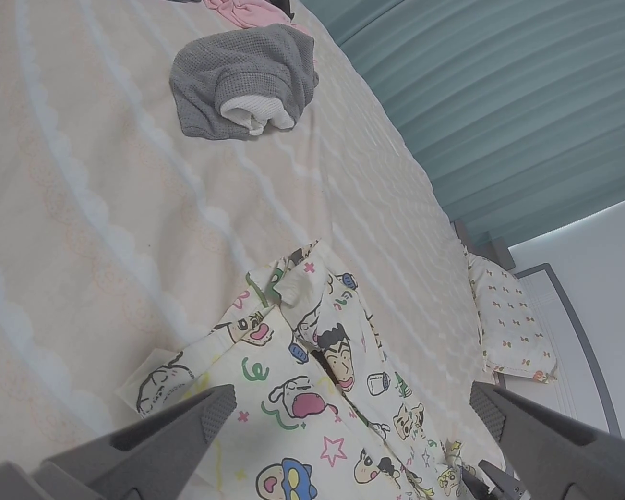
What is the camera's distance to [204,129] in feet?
0.72

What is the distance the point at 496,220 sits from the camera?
140.1cm

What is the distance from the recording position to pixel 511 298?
956 millimetres

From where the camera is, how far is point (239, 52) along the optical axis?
206 millimetres

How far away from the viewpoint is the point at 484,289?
957mm

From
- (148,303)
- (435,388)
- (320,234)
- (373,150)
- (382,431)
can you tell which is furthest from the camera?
(373,150)

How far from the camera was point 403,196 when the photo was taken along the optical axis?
651 millimetres

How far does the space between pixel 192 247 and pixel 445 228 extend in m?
1.06

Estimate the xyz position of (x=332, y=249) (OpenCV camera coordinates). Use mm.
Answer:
(23, -1, 291)

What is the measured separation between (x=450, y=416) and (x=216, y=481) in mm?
436

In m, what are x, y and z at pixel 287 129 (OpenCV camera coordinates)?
(-0.038, -0.164, 0.327)

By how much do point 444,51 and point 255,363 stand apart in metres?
1.54

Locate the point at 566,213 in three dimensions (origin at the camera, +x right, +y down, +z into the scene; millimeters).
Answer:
(1663, -278, 1132)

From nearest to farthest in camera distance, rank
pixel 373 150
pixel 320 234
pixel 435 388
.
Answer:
1. pixel 320 234
2. pixel 435 388
3. pixel 373 150

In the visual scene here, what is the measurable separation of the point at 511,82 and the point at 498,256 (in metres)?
1.03

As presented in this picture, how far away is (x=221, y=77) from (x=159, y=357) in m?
0.23

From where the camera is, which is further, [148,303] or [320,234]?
[320,234]

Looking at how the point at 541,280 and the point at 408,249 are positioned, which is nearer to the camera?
the point at 408,249

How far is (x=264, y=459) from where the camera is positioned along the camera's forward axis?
0.408 feet

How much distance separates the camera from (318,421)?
0.547ft

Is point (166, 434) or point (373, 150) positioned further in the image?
point (373, 150)

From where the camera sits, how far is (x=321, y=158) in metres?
0.36

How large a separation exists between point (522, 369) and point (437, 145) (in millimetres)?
1247
